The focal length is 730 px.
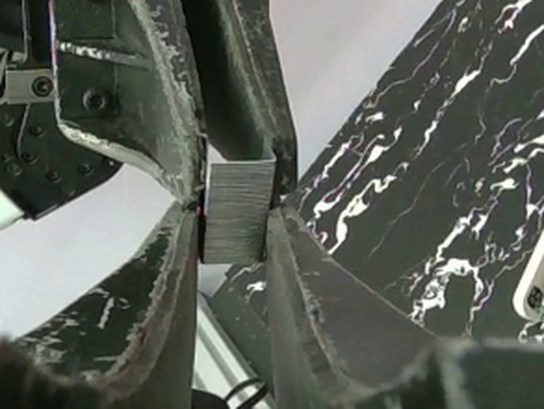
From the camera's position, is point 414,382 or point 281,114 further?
point 281,114

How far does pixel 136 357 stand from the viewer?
7.4 centimetres

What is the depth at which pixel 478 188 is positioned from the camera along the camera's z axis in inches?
24.19

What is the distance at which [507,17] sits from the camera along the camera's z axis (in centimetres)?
69.4

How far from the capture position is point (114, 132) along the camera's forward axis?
0.178 metres

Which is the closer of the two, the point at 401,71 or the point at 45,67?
the point at 45,67

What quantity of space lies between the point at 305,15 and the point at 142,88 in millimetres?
632

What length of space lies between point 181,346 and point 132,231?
70.9 centimetres

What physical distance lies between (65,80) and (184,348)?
10.3 cm

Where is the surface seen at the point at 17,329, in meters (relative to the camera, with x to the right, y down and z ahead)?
(-0.269, 0.131, 0.772)

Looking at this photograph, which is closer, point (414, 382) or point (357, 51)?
point (414, 382)

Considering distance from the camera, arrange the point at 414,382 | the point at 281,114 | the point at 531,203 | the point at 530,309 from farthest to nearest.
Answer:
the point at 531,203, the point at 530,309, the point at 281,114, the point at 414,382

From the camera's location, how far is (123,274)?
104mm

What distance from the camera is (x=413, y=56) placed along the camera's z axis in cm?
76.3

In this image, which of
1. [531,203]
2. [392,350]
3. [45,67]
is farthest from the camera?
[531,203]

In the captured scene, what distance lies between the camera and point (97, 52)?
179 millimetres

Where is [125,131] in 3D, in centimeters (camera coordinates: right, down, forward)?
(-3.6, -1.8, 17.5)

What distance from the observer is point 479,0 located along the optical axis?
73.4 centimetres

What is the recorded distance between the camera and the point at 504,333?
533mm

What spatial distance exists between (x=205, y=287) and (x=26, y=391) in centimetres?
78.4

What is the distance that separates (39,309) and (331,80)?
1.312ft

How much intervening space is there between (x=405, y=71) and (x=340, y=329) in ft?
2.315

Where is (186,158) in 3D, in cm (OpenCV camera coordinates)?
(-1.6, -0.9, 13.7)
